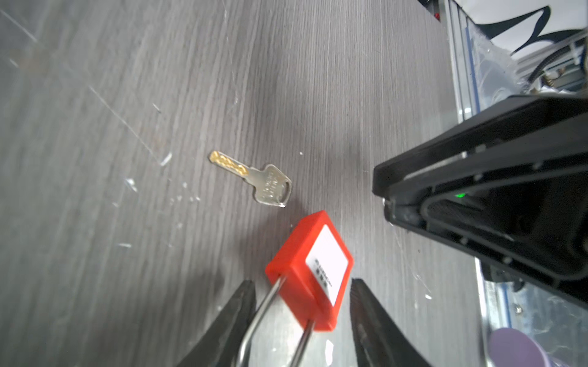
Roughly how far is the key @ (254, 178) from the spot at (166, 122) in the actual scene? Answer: Just about 53 mm.
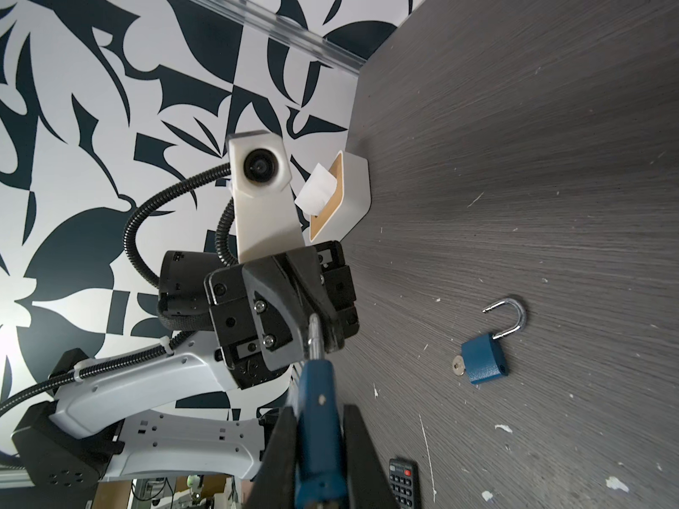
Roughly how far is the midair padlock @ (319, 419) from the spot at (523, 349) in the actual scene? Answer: Just about 244 mm.
